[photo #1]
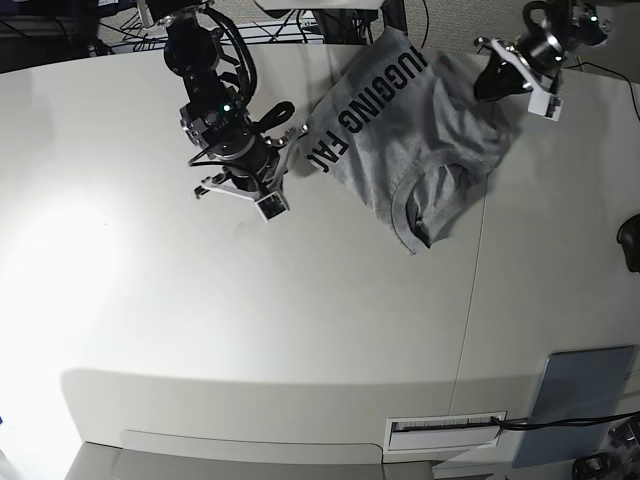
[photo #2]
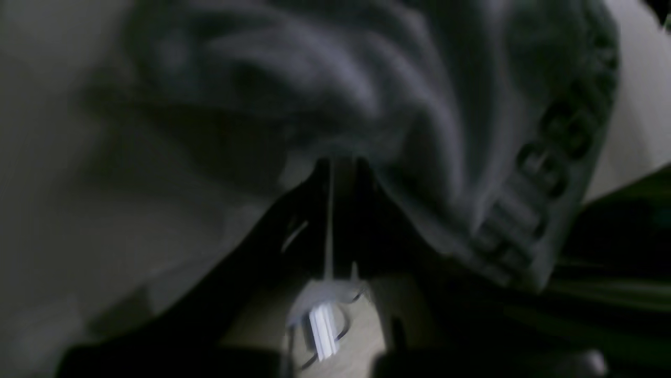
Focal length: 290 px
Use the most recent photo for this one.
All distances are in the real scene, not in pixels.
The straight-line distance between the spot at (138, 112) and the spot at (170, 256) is 6 cm.
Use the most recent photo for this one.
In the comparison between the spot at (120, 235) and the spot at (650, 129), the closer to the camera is the spot at (120, 235).
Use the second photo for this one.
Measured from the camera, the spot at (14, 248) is 10 cm away.
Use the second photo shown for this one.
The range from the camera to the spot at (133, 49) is 12 cm.
